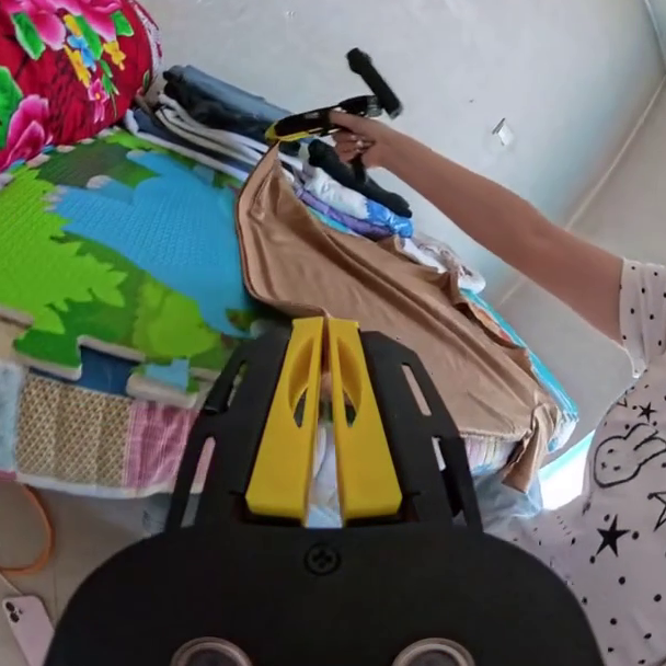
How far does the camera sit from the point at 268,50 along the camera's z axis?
0.780 meters

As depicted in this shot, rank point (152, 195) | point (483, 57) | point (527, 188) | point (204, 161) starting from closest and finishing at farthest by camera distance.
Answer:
point (152, 195), point (204, 161), point (483, 57), point (527, 188)

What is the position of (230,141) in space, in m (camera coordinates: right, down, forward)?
(-0.239, -0.440, 0.608)

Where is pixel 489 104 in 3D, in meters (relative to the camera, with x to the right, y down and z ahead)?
(0.744, -1.058, 1.091)

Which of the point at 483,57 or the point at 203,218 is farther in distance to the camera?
the point at 483,57

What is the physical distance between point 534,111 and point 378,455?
1.900 metres

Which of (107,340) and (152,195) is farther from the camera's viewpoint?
(152,195)

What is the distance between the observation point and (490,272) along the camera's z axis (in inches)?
74.35

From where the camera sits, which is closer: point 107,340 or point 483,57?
point 107,340

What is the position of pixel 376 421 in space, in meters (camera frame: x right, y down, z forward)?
(0.012, 0.024, 0.081)

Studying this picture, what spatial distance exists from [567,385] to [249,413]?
2.272m

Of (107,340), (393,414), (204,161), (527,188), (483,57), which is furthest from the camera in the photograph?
(527,188)

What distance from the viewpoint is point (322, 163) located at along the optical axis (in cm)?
83.3

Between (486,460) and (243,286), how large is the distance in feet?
1.696

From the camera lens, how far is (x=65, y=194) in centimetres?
24.3

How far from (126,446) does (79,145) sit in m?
0.475

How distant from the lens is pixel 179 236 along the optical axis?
1.129 feet

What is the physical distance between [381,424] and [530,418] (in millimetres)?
687

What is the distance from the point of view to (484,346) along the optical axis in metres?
0.718

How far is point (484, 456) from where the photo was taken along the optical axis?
497 mm

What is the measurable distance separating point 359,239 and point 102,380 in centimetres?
77.3

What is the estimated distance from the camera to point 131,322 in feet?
0.720

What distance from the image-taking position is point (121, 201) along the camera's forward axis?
1.018 feet
